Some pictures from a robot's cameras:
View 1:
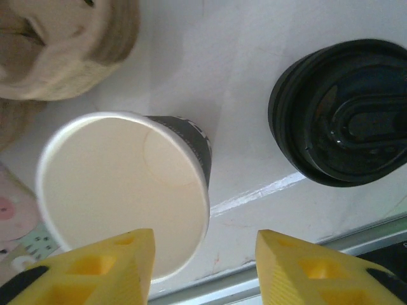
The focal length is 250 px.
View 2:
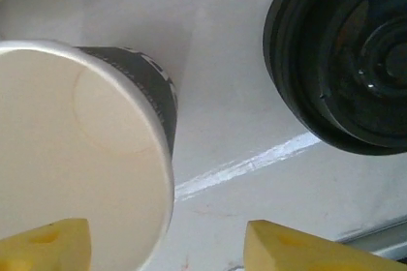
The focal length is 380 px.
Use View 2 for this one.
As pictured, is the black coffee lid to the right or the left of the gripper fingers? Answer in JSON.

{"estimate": "right"}

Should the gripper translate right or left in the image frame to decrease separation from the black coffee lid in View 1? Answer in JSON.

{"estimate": "right"}

